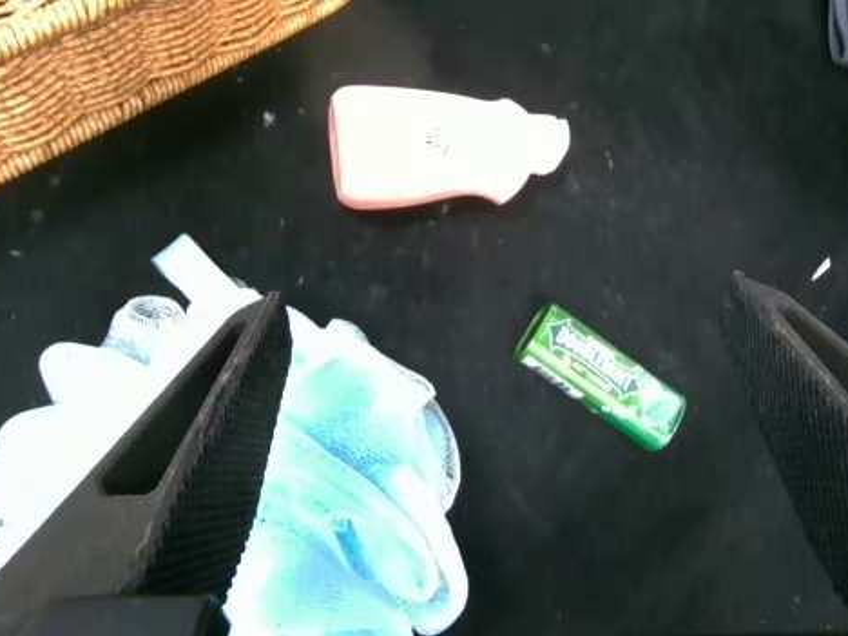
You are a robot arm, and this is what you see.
For a two-finger grasp, how wide is the pink bottle at pixel (426, 145)? Give it in cm. Answer: 4.6 cm
How wide do my fingers need to spread to hold the green gum pack at pixel (564, 350)? Give it in cm. Answer: 2.9 cm, roughly.
Give me a length estimate for the green gum pack at pixel (564, 350). Give it in cm. Answer: Around 8.3 cm long.
camera to the green gum pack at pixel (564, 350) distance pls
Give it in cm. Answer: Roughly 26.4 cm.
